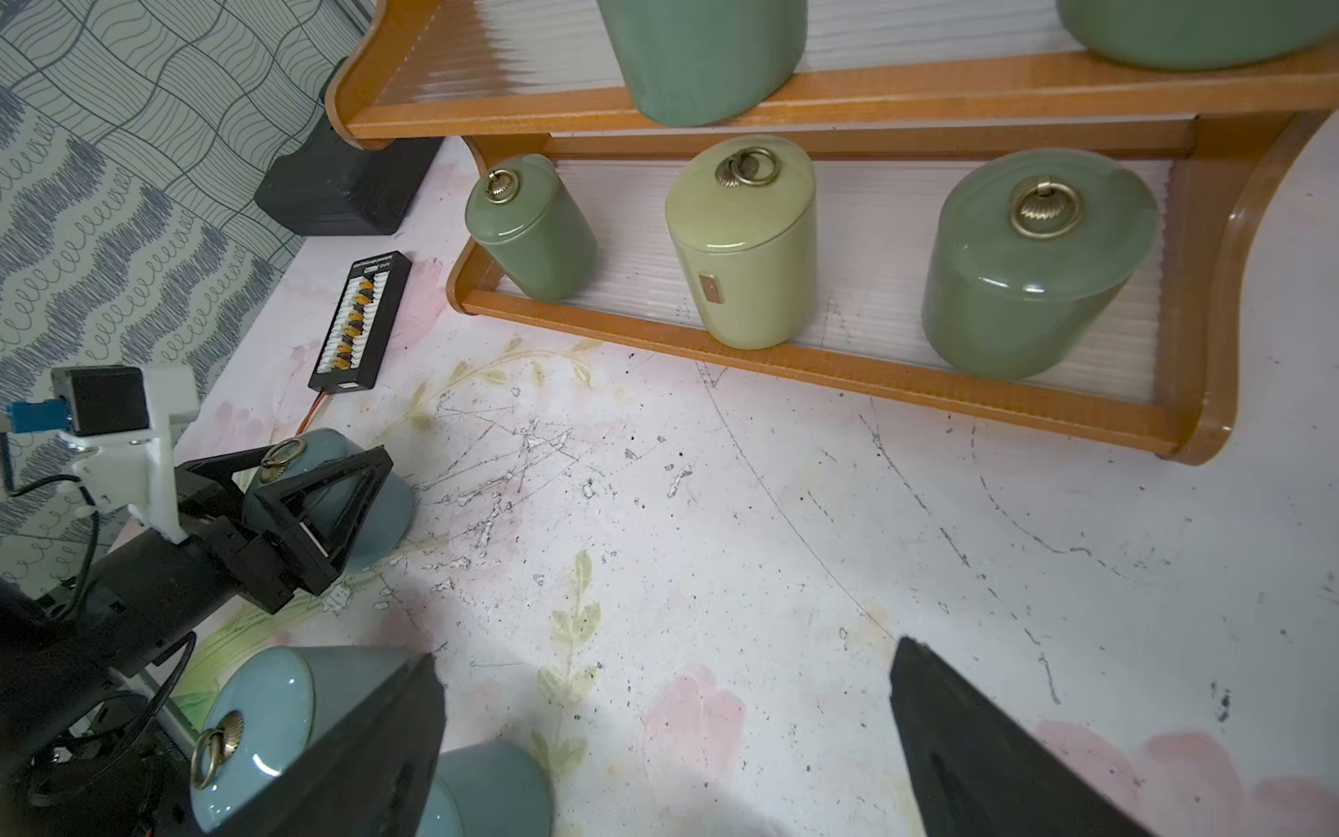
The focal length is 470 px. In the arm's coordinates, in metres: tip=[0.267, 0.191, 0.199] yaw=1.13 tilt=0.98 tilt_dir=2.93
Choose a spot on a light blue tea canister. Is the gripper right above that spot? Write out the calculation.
Light blue tea canister: pixel (290, 692)
Spot straight below the gripper: (775, 673)
Gap right in the image ≈ -0.235 m
Gap up in the image ≈ -0.010 m
Image right, in the arm's axes = (cos(yaw), sin(yaw)) = (cos(1.13), sin(1.13)) = (0.427, 0.904)
Image up, in the arm's axes = (-sin(yaw), cos(yaw)) = (-0.904, 0.427)
Move = gap right * image right + gap up * image up = -0.235 * (0.427, 0.904) + (-0.010) * (-0.904, 0.427) = (-0.091, -0.217) m
Goal = tip + move = (0.267, 0.191) + (-0.091, -0.217) = (0.176, -0.026) m
Distance to move = sqrt((-0.091)^2 + (-0.217)^2) = 0.235 m
Lined up (within 0.02 m)? 0.235 >= 0.02, so no
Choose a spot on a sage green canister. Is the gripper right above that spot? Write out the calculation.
Sage green canister: pixel (1048, 222)
Spot straight below the gripper: (775, 673)
Gap right in the image ≈ 0.134 m
Gap up in the image ≈ 0.147 m
Image right, in the arm's axes = (cos(yaw), sin(yaw)) = (cos(1.13), sin(1.13)) = (0.427, 0.904)
Image up, in the arm's axes = (-sin(yaw), cos(yaw)) = (-0.904, 0.427)
Move = gap right * image right + gap up * image up = 0.134 * (0.427, 0.904) + 0.147 * (-0.904, 0.427) = (-0.076, 0.184) m
Goal = tip + move = (0.267, 0.191) + (-0.076, 0.184) = (0.191, 0.375) m
Distance to move = sqrt((-0.076)^2 + 0.184^2) = 0.199 m
Lined up (within 0.02 m)? 0.199 >= 0.02, so no
